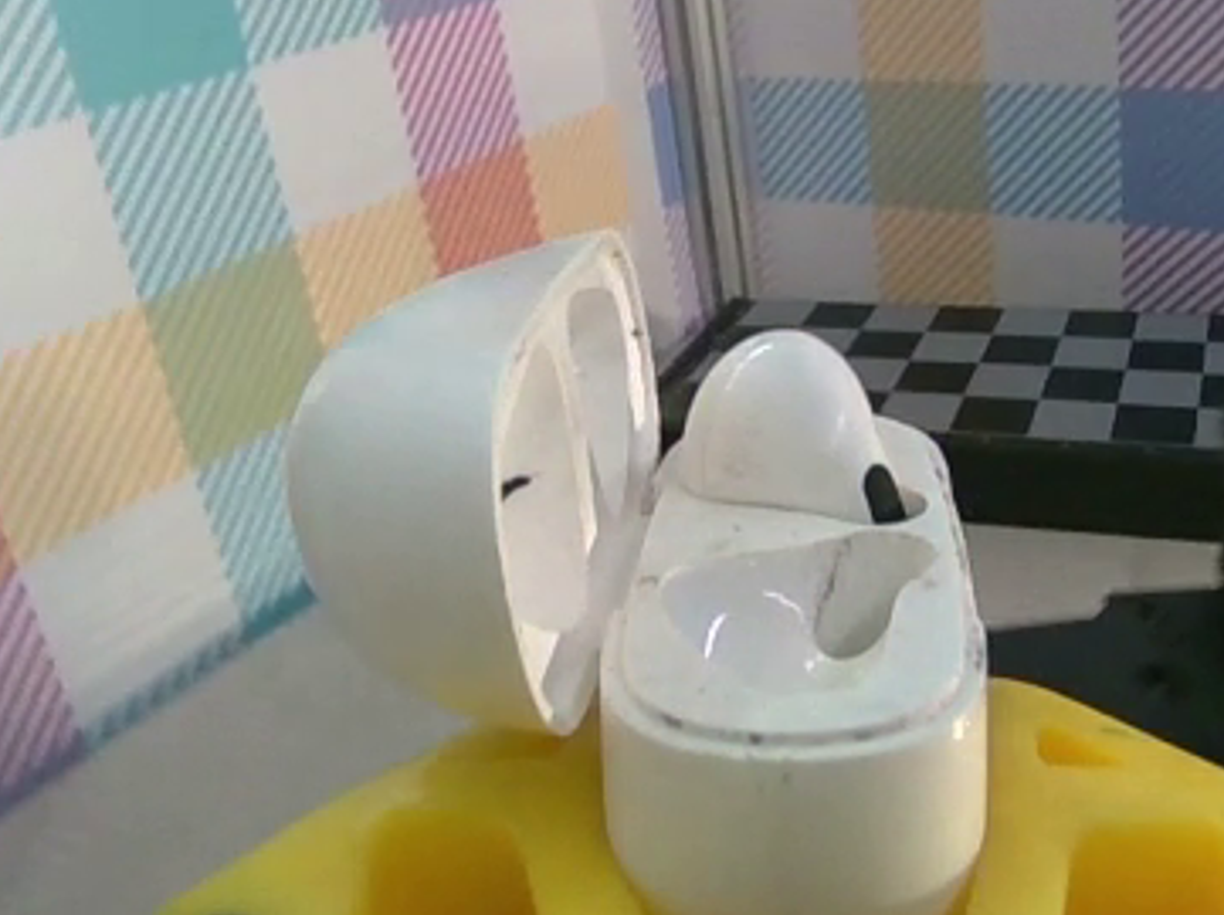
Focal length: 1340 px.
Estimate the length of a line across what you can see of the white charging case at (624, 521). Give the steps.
Real size ≈ 4.4 cm
Edges: (433, 286), (945, 914)
Size in pixels = sqrt((945 - 433)^2 + (914 - 286)^2) = 810 px
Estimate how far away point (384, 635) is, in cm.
6.6
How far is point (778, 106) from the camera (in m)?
0.934
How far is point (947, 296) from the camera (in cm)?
91.8
